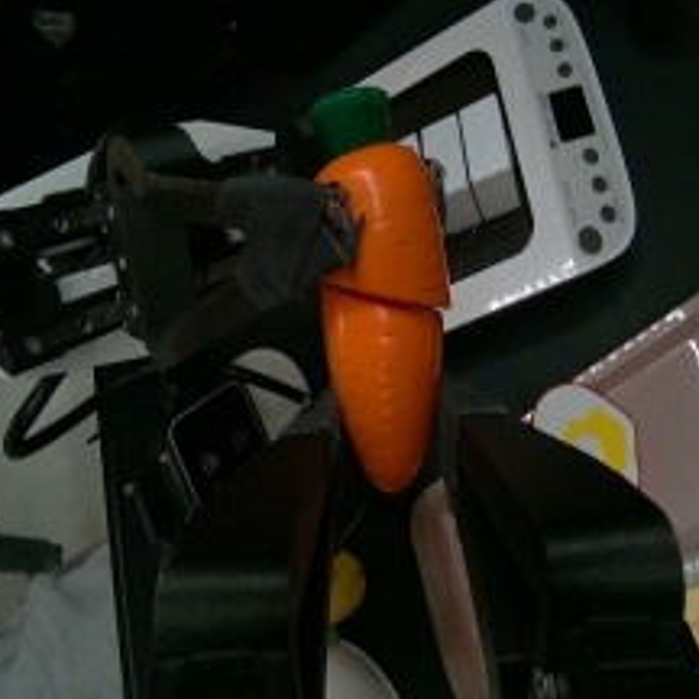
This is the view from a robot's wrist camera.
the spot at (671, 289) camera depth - 27.4 centimetres.
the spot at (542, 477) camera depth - 8.5 centimetres.
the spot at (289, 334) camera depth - 38.2 centimetres.
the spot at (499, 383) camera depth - 30.5 centimetres.
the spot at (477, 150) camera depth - 26.6 centimetres.
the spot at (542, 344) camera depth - 29.9 centimetres.
